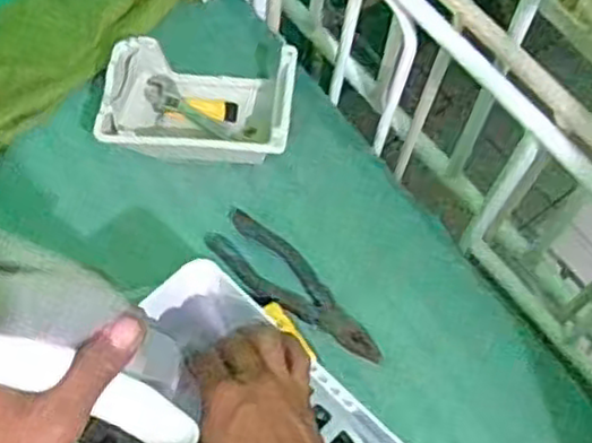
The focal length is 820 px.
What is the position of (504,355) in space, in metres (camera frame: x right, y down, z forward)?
(0.209, 0.135, 0.838)

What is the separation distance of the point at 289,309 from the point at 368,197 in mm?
186

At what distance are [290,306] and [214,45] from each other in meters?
0.33

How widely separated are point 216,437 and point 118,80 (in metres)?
0.47

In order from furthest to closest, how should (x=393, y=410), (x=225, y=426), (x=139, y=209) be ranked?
(x=139, y=209)
(x=393, y=410)
(x=225, y=426)

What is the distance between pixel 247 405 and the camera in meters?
0.53

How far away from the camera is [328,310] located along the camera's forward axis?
2.660ft

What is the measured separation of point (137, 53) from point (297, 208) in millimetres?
240

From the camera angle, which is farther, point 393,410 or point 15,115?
point 15,115

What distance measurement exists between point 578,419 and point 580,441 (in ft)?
0.08

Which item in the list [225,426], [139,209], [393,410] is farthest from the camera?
[139,209]

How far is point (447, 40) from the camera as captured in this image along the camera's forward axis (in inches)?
31.31

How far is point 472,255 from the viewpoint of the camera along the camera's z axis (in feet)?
3.02

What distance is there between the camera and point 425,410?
0.79 m

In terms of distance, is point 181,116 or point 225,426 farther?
point 181,116

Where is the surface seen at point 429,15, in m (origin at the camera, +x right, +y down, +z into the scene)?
(0.131, -0.202, 0.806)

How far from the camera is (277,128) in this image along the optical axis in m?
0.82

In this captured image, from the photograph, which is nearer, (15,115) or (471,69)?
(471,69)

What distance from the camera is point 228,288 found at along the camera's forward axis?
66.8 cm

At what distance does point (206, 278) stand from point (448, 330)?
0.30 m

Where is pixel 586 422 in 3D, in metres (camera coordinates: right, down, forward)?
(0.283, 0.196, 0.815)

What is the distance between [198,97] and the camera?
2.935ft

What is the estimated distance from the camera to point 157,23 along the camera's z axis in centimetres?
95.5
